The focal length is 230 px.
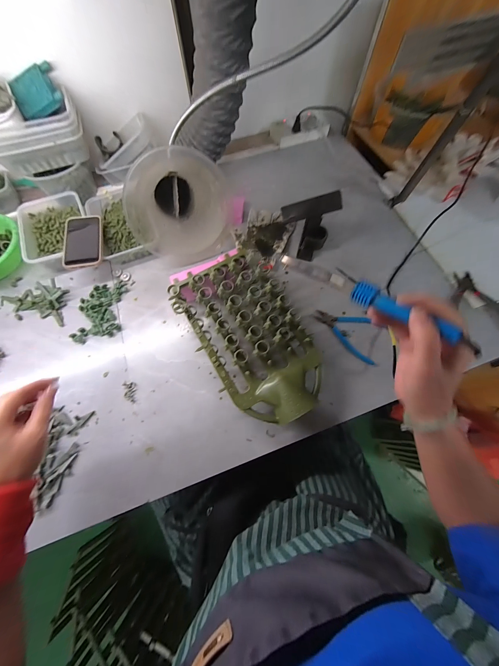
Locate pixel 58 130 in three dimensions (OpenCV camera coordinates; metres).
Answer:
(-0.434, -0.460, 0.517)

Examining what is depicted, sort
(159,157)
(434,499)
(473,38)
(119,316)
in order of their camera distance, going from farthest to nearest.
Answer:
(473,38), (119,316), (159,157), (434,499)

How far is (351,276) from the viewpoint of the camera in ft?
1.797

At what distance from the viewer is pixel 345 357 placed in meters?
0.471

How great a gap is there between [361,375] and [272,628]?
1.231ft

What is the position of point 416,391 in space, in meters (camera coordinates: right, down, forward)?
(0.179, 0.063, 0.243)

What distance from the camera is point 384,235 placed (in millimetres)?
593

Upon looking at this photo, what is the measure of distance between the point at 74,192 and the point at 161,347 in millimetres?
490

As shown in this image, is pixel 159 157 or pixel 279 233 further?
pixel 279 233

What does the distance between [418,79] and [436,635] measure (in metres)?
1.265

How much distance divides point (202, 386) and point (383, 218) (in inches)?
25.32

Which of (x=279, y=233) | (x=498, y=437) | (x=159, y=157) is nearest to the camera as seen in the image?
(x=159, y=157)

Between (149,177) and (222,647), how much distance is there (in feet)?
2.155

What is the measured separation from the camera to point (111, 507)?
38.1cm

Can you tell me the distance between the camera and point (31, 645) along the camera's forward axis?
58.1 centimetres

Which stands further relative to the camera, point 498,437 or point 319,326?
point 498,437

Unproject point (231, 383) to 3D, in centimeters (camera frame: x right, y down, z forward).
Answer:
(-3.3, 8.9, 40.3)

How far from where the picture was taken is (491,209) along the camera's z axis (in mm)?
550

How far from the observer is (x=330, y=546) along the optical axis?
25.6cm

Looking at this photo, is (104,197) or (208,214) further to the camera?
(104,197)

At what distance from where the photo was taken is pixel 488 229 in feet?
1.801

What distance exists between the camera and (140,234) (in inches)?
18.78

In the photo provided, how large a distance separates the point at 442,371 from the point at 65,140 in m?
0.839
